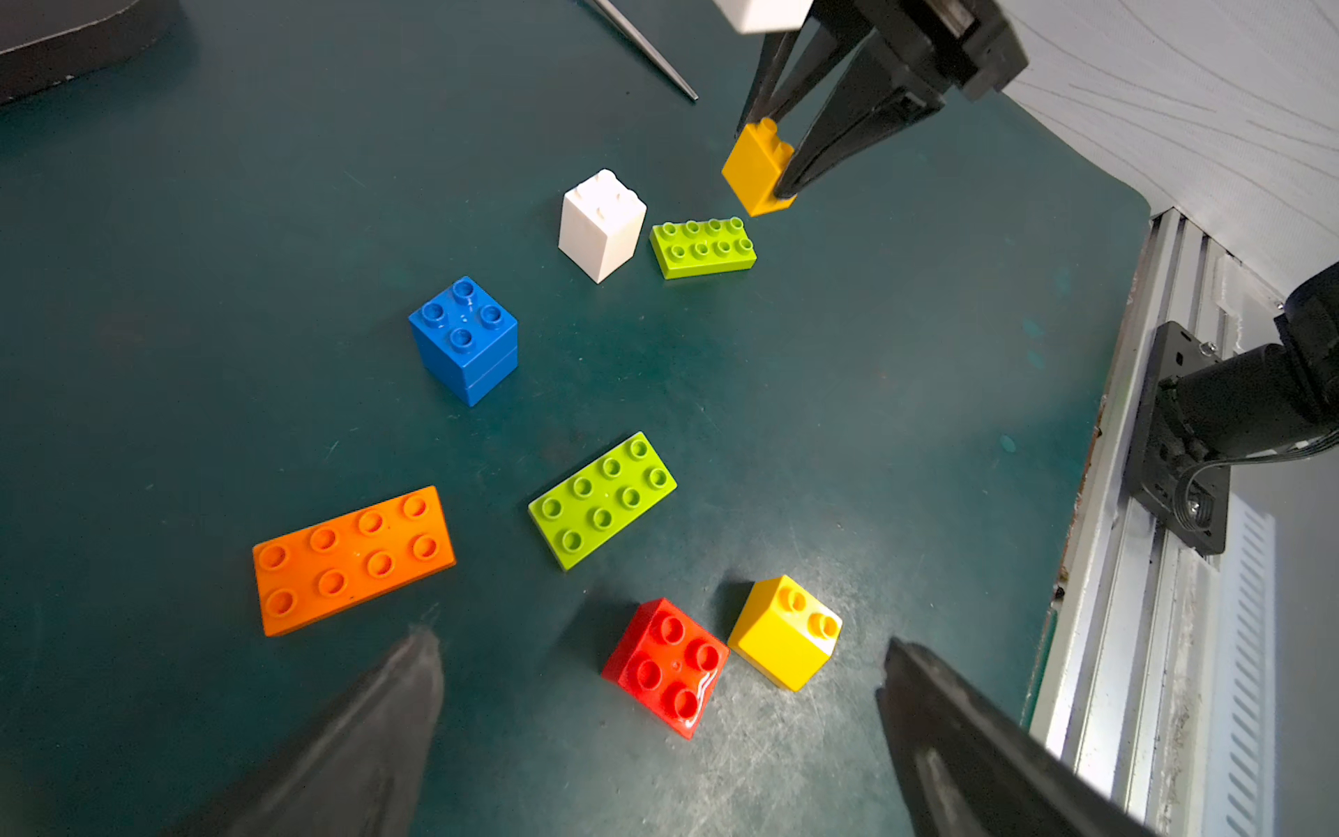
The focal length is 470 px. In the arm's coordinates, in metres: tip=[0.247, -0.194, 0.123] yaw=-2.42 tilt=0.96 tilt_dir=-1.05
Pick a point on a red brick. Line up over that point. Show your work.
Red brick: pixel (665, 665)
Spot straight below the gripper: (591, 665)
Error right in the picture ≈ 0.021 m
Error up in the picture ≈ 0.000 m
Picture right, in the arm's axes = (cos(yaw), sin(yaw)) = (cos(-2.42), sin(-2.42)) = (-0.751, -0.661)
Picture up, in the arm's axes = (-sin(yaw), cos(yaw)) = (0.661, -0.751)
Move = error right · picture right + error up · picture up = 0.021 · (-0.751, -0.661) + 0.000 · (0.661, -0.751) = (-0.016, -0.014) m
New position = tip + move = (0.247, -0.194) + (-0.016, -0.014) = (0.231, -0.208) m
Length of the move = √((-0.016)² + (-0.014)²) = 0.021 m
Lined up before the move (within 0.02 m)? 0.021 ≥ 0.02, so no
